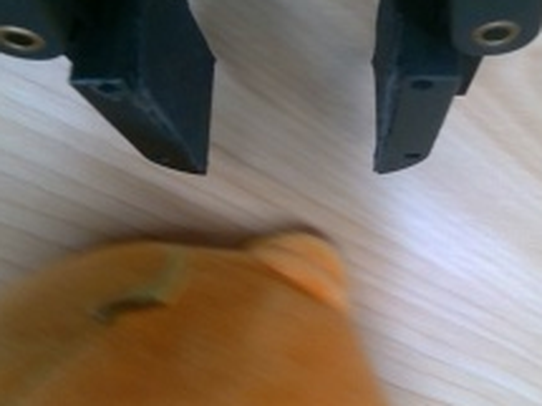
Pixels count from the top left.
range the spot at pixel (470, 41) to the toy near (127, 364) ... 70 millimeters
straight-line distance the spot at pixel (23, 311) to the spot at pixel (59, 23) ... 56 millimeters
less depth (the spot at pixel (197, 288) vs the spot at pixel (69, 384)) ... the spot at pixel (69, 384)
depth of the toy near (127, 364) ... 91 millimeters
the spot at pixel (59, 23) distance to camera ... 66 millimeters
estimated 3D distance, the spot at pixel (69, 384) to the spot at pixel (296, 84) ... 68 millimeters
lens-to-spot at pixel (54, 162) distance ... 133 millimeters
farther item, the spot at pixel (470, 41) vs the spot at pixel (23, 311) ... the spot at pixel (23, 311)
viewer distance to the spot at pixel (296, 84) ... 115 millimeters
